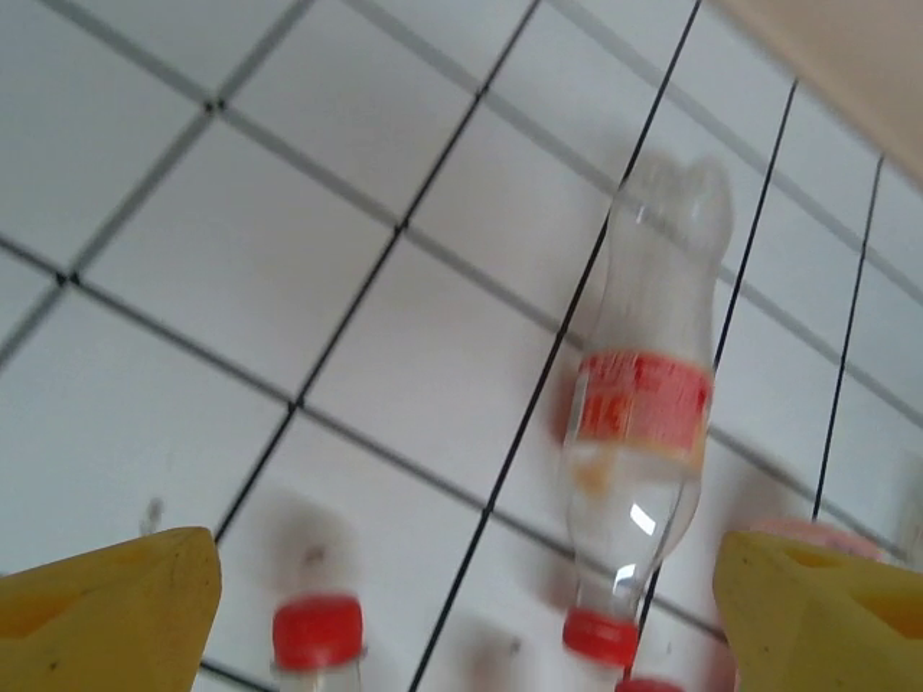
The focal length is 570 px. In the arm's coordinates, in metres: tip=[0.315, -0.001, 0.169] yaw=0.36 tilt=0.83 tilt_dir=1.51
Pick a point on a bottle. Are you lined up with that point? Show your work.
Bottle: at (642, 392)
Where the gripper would land if lowered straight down: (307, 530)
Error right in the image ≈ 0.128 m
Error up in the image ≈ 0.058 m
Image right, in the arm's axes = (cos(yaw), sin(yaw)) = (cos(0.36), sin(0.36)) = (0.936, 0.352)
Image up, in the arm's axes = (-sin(yaw), cos(yaw)) = (-0.352, 0.936)
Move = error right * image right + error up * image up = 0.128 * (0.936, 0.352) + 0.058 * (-0.352, 0.936) = (0.099, 0.099) m
New position = tip + move = (0.315, -0.001) + (0.099, 0.099) = (0.414, 0.098) m
Distance to move = sqrt(0.099^2 + 0.099^2) = 0.140 m
Lined up (within 0.02 m)? 0.140 >= 0.02, so no
